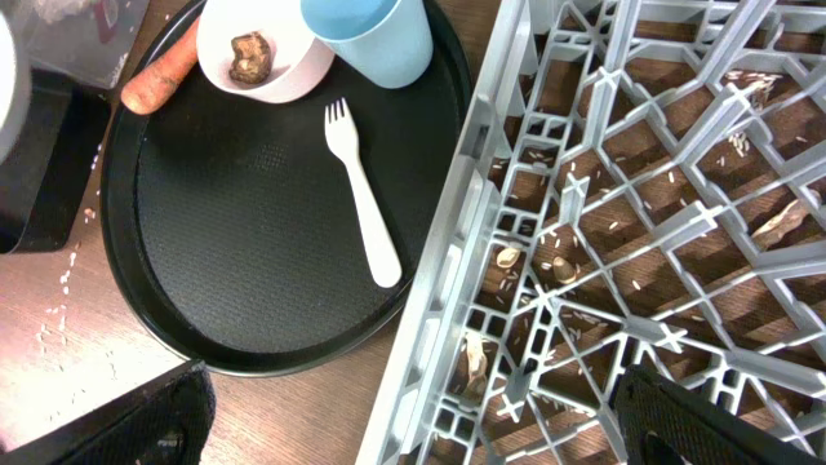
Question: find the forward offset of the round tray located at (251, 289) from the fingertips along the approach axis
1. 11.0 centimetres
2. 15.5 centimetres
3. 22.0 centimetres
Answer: 3.

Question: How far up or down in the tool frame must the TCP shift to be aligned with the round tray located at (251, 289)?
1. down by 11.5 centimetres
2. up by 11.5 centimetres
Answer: 1.

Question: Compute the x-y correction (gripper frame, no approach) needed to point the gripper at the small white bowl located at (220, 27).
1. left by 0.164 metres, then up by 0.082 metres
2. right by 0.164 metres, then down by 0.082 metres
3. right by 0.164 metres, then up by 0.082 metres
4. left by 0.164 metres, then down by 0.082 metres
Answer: 1.

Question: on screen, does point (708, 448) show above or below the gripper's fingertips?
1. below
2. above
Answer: 1.

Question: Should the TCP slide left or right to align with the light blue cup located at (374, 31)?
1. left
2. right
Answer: 1.

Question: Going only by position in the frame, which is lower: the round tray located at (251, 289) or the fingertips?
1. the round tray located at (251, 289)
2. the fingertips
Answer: 2.

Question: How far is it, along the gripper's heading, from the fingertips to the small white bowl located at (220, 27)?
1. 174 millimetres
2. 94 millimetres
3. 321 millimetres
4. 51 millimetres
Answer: 3.

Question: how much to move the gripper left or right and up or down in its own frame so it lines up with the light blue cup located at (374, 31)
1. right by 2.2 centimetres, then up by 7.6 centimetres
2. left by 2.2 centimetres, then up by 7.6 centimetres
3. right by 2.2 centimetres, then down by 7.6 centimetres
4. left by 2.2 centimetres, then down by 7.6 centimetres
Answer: 2.

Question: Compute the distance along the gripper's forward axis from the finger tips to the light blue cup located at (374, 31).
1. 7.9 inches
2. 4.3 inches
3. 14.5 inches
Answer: 1.

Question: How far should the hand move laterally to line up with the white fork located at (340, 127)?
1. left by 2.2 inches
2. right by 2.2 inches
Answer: 1.

